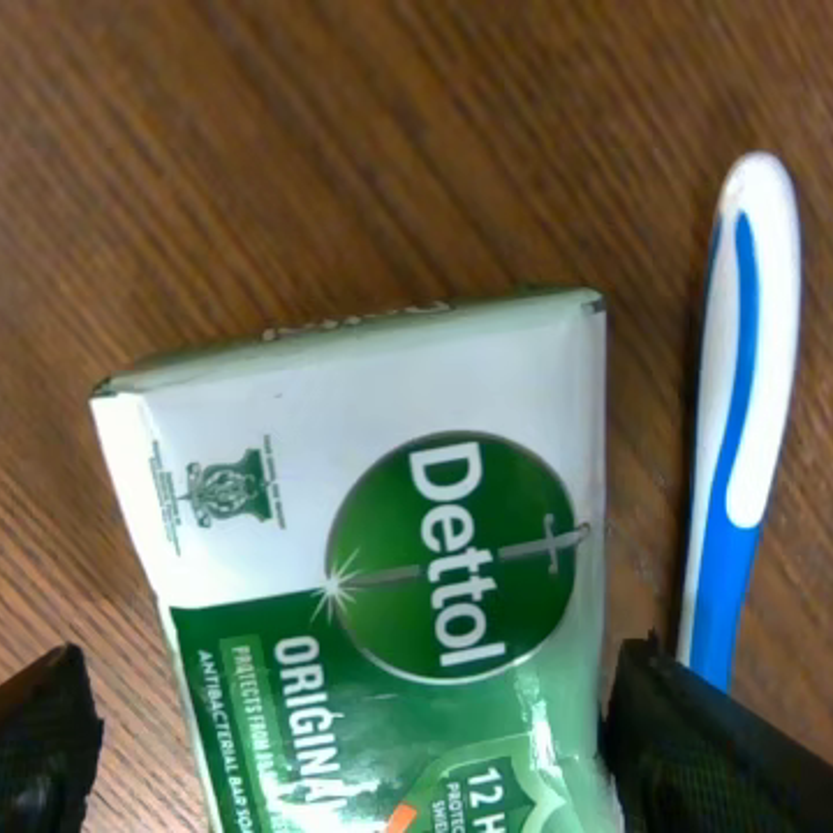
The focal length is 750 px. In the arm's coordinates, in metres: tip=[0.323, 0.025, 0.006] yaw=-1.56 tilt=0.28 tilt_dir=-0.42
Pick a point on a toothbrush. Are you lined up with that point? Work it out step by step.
Toothbrush: pixel (750, 334)
Going straight down, the gripper lands at: (351, 684)
Offset right in the image ≈ 0.054 m
Offset up in the image ≈ 0.044 m
Image right, in the arm's axes = (cos(yaw), sin(yaw)) = (cos(-1.56), sin(-1.56)) = (0.011, -1.000)
Image up, in the arm's axes = (-sin(yaw), cos(yaw)) = (1.000, 0.011)
Move = offset right × image right + offset up × image up = 0.054 × (0.011, -1.000) + 0.044 × (1.000, 0.011) = (0.045, -0.054) m
Goal = tip + move = (0.323, 0.025) + (0.045, -0.054) = (0.368, -0.029) m
Distance to move = √(0.045² + (-0.054)²) = 0.070 m
Lined up (within 0.02 m)? 0.070 ≥ 0.02, so no
